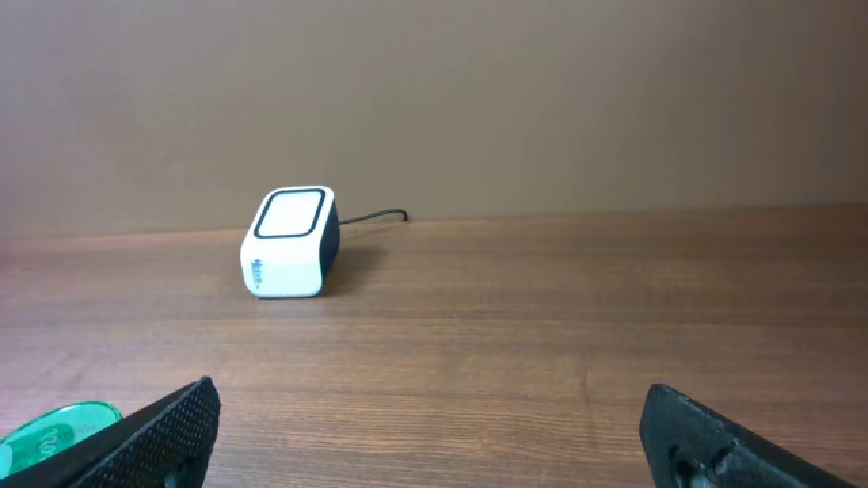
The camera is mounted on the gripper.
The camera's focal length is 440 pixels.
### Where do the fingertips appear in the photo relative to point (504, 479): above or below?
above

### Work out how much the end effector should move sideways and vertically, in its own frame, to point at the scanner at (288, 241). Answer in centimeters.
15.5 centimeters left; 12.5 centimeters down

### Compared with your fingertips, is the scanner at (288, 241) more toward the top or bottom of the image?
top

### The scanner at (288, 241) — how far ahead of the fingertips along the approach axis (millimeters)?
about 357 millimeters

